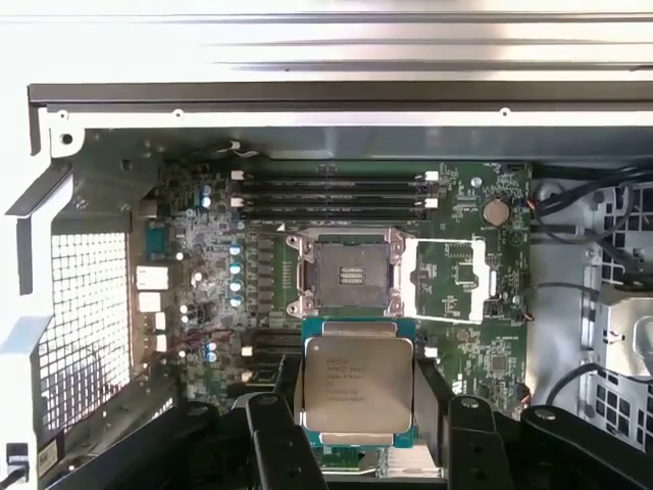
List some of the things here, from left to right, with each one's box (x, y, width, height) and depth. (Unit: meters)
1. green computer motherboard: [148, 156, 383, 260], 0.318 m
2. black cable: [170, 140, 89, 23], 0.274 m
3. metal CPU socket: [303, 336, 110, 98], 0.159 m
4. metal CPU socket: [315, 243, 75, 65], 0.322 m
5. black cable: [521, 282, 79, 39], 0.339 m
6. black cable: [532, 182, 104, 63], 0.330 m
7. black cable: [533, 159, 117, 23], 0.331 m
8. black cable: [537, 167, 116, 49], 0.333 m
9. black cable: [545, 362, 108, 43], 0.317 m
10. black cable: [597, 240, 49, 35], 0.292 m

